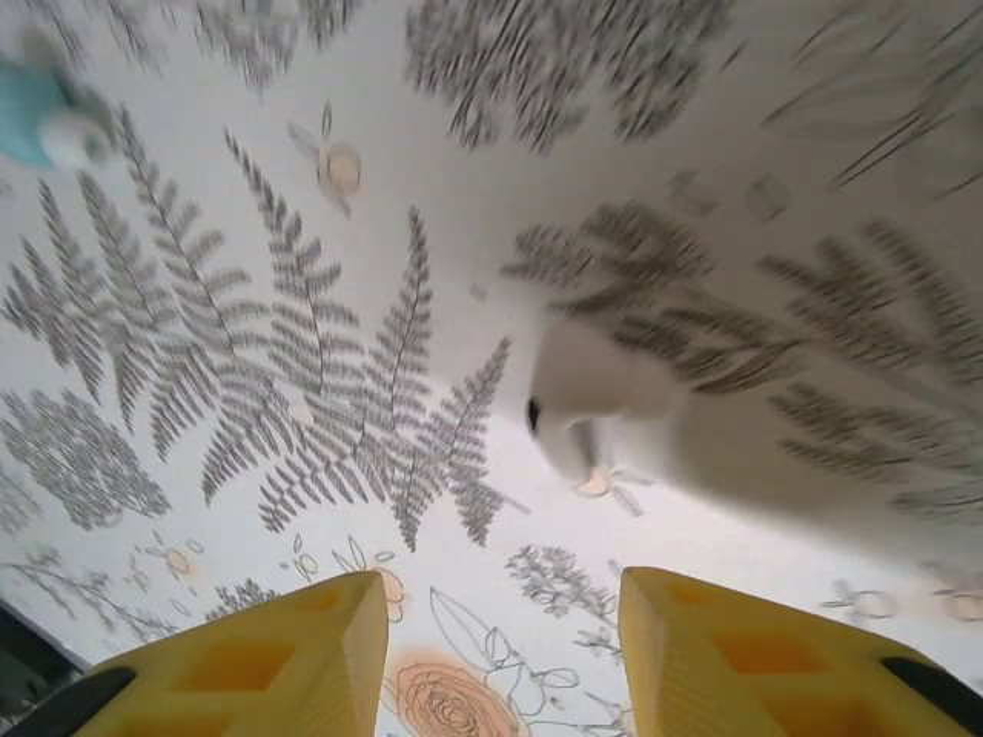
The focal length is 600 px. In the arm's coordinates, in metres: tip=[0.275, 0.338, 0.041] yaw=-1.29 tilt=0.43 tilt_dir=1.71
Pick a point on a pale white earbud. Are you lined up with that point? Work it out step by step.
Pale white earbud: pixel (592, 392)
Going straight down, the gripper lands at: (562, 497)
Offset right in the image ≈ 0.006 m
Offset up in the image ≈ 0.024 m
Image right, in the arm's axes = (cos(yaw), sin(yaw)) = (cos(-1.29), sin(-1.29)) = (0.277, -0.961)
Image up, in the arm's axes = (-sin(yaw), cos(yaw)) = (0.961, 0.277)
Move = offset right × image right + offset up × image up = 0.006 × (0.277, -0.961) + 0.024 × (0.961, 0.277) = (0.025, 0.001) m
Target = tip + move = (0.275, 0.338) + (0.025, 0.001) = (0.300, 0.339) m
Length of the move = √(0.025² + 0.001²) = 0.025 m
Lined up (within 0.02 m)? 0.025 ≥ 0.02, so no
